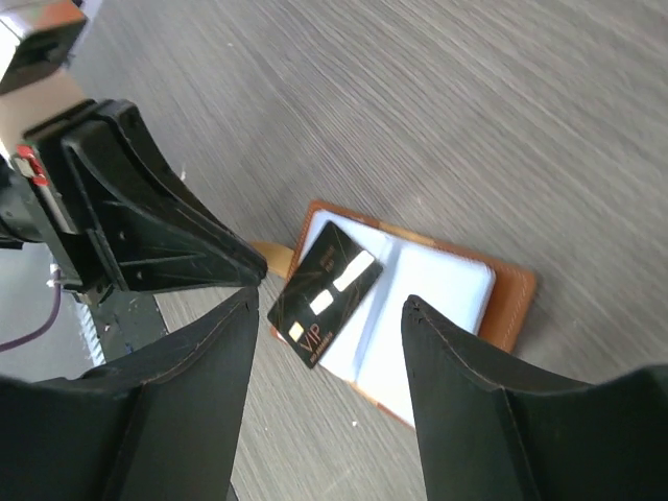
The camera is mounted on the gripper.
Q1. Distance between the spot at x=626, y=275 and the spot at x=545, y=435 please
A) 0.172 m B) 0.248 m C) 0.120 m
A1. A) 0.172 m

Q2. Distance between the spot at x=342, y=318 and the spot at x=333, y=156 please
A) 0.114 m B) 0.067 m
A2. A) 0.114 m

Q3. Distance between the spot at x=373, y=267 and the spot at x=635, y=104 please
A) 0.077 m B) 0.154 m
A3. B) 0.154 m

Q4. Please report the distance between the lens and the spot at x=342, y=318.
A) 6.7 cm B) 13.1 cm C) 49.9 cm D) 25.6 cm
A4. D) 25.6 cm

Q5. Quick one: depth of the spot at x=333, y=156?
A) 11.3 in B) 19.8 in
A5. A) 11.3 in

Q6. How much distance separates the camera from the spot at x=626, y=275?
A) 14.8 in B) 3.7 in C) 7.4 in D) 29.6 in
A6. C) 7.4 in

